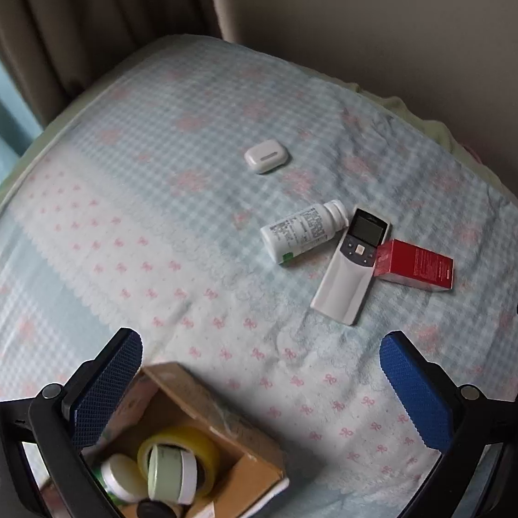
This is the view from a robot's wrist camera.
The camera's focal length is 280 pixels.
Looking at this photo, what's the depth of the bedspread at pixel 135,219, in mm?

387 mm

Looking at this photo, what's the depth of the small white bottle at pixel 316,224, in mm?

345 mm

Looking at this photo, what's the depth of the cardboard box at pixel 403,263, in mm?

316 mm

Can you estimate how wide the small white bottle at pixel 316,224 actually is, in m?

0.048 m

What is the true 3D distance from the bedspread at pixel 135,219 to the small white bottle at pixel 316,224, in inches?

10.2 in

